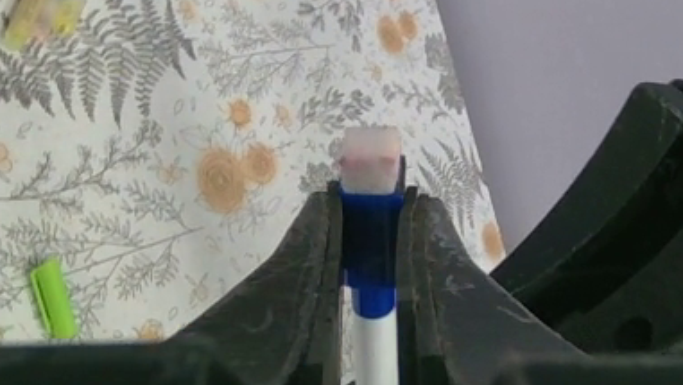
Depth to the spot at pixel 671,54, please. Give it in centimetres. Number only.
71.5
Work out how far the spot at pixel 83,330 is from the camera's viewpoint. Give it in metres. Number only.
0.429
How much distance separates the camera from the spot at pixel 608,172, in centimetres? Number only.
17.9
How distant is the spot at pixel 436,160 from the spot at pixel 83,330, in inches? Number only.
16.0
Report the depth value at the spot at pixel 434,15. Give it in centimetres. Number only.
81.4
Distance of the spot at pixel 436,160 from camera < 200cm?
Yes
